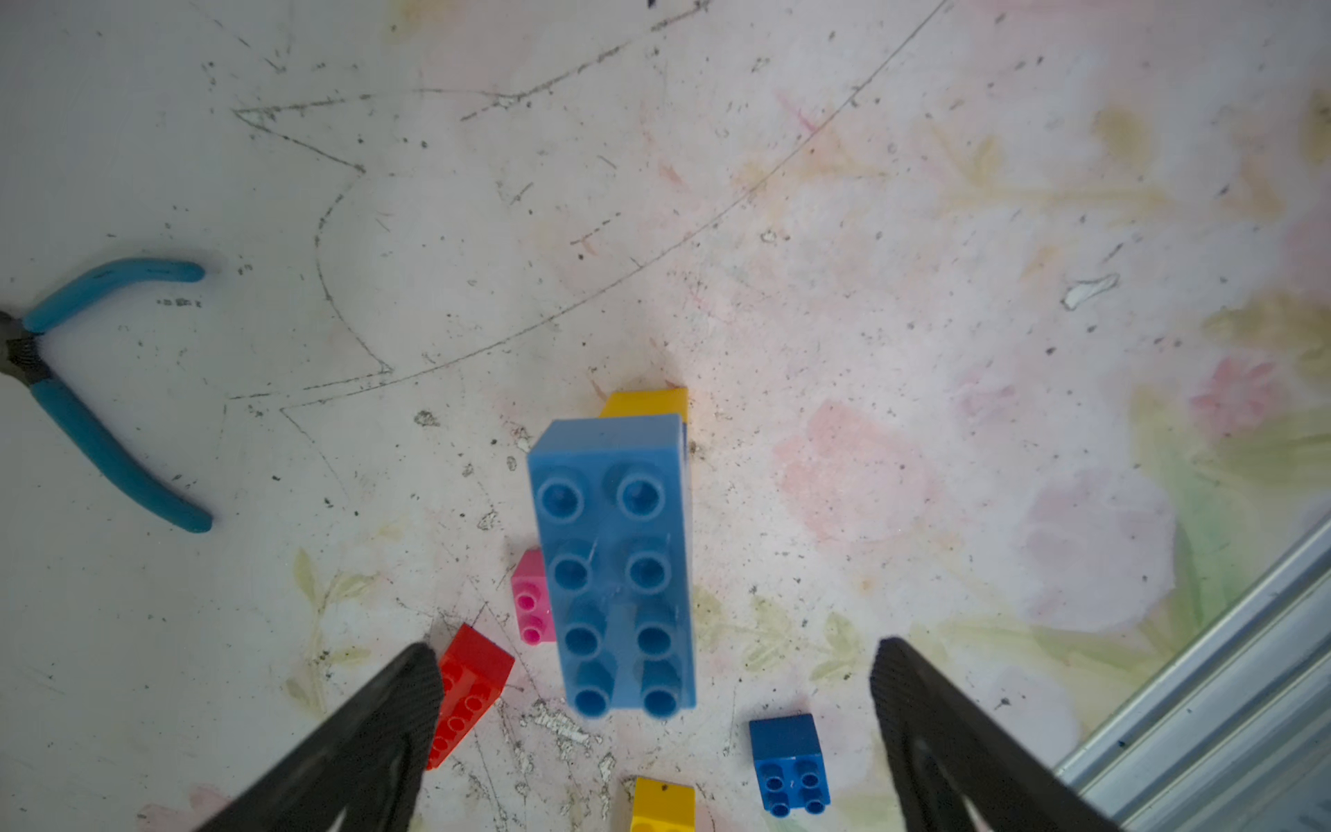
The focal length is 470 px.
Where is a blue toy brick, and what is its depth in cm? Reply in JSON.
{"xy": [612, 561], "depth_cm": 9.9}
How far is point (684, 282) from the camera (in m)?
0.176
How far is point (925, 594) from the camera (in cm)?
20.6
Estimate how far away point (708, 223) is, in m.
0.170
